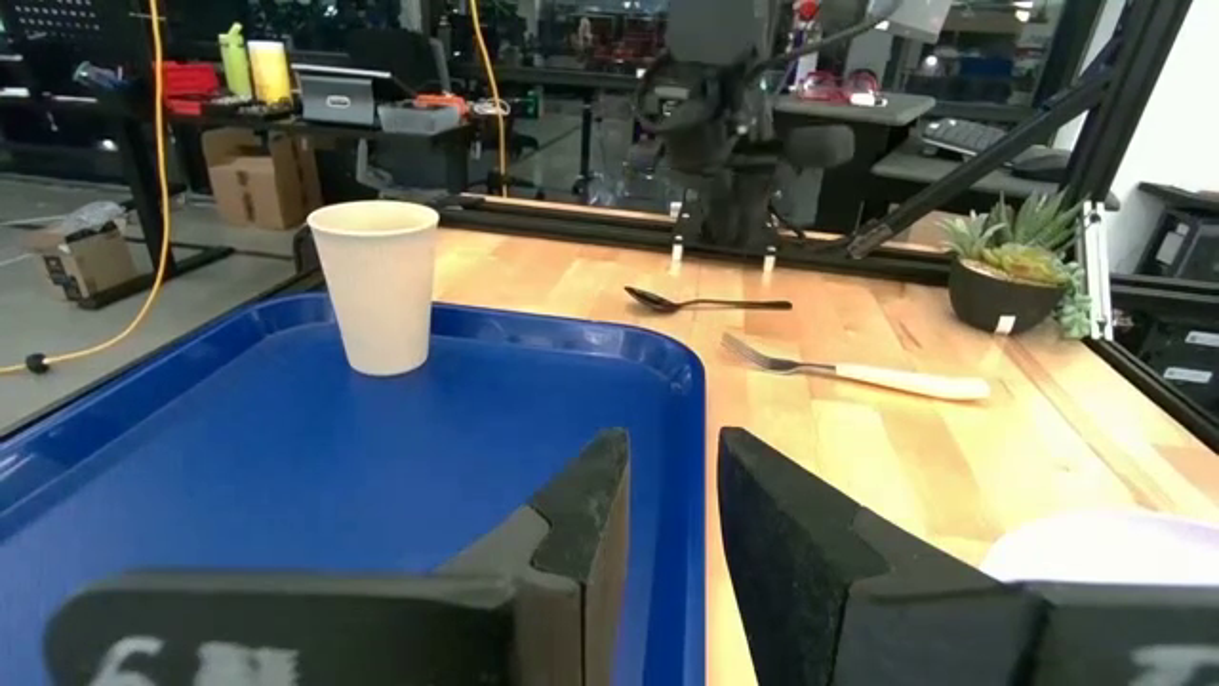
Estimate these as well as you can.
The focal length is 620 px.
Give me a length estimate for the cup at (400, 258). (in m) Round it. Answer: 0.13 meters
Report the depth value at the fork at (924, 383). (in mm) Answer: 502 millimeters
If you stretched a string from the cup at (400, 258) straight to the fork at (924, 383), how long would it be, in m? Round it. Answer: 0.42 meters
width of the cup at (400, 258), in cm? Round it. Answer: 7 centimeters
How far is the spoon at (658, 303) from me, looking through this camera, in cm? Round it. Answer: 60 centimeters
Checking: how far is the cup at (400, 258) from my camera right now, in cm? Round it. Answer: 41 centimeters
